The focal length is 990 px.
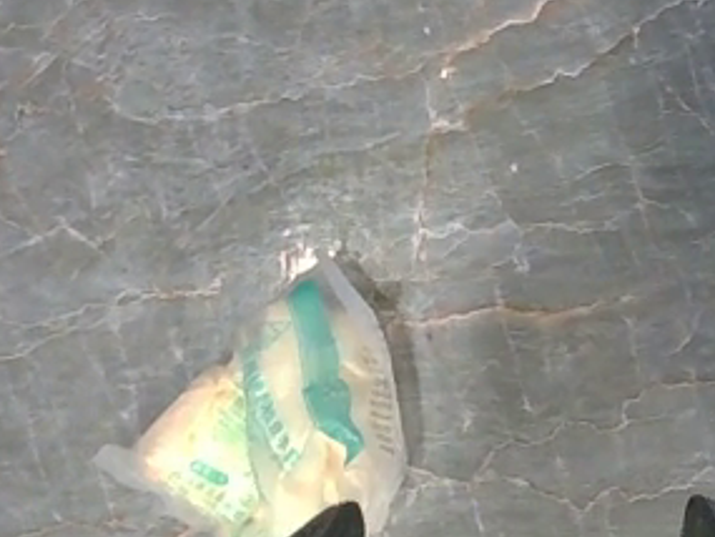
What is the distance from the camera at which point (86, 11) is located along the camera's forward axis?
1.120 ft

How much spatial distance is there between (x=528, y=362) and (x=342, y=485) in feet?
0.253

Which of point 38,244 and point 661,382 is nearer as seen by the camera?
point 661,382

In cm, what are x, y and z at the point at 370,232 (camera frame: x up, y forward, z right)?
(1.1, 33.0, 0.5)

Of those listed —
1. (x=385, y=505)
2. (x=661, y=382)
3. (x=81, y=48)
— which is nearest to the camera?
(x=385, y=505)

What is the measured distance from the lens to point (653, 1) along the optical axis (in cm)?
31.9

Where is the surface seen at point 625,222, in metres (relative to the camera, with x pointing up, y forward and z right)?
(0.016, 0.320, 0.088)

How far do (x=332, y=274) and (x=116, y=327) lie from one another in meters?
0.080

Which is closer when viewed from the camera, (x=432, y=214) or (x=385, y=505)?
(x=385, y=505)

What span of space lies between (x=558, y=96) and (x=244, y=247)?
0.113 metres

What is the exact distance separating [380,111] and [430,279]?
0.056 m

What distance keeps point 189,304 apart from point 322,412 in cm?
7.6

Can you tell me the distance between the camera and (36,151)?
343mm

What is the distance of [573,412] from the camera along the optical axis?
32.2cm

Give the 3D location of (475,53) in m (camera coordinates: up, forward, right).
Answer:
(0.068, 0.326, 0.039)

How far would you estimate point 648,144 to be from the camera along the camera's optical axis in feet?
1.048

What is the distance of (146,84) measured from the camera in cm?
33.9

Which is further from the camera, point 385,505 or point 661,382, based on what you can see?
point 661,382

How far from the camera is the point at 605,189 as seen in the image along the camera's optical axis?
0.321m

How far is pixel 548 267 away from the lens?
1.061 feet

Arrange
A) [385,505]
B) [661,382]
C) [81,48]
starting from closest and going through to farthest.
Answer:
1. [385,505]
2. [661,382]
3. [81,48]

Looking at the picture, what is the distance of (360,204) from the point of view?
1.085 ft

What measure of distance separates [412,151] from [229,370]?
0.299 ft
